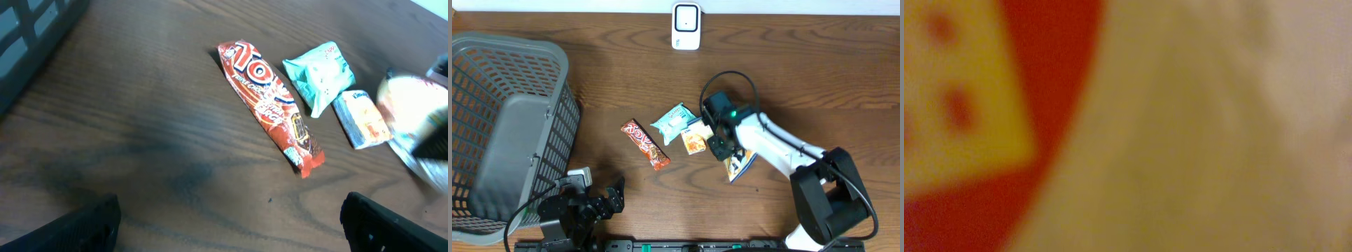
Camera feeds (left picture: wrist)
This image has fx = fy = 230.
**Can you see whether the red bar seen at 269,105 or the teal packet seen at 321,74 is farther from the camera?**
the teal packet

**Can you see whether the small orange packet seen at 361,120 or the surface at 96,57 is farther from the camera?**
the small orange packet seen at 361,120

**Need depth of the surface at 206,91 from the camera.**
~23.3 cm

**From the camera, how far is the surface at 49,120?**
~16.7 cm

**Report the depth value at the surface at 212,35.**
~26.7 cm

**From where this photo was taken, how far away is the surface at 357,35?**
~41.6 cm

